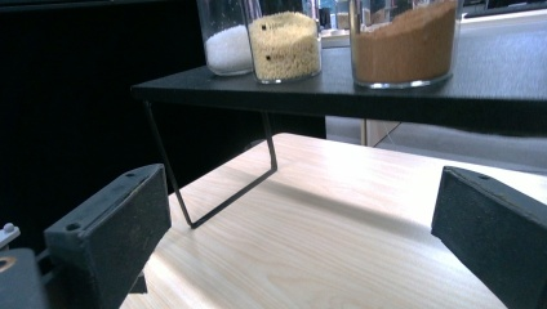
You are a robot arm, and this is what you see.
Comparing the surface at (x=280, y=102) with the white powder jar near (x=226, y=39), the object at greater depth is the white powder jar near (x=226, y=39).
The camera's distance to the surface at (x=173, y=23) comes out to 126 centimeters.
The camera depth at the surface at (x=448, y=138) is 185 centimeters.
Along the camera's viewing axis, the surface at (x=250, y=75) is 28 centimeters out.
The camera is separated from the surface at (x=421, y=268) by 30 centimeters.
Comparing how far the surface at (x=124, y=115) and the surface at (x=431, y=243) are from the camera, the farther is the surface at (x=124, y=115).
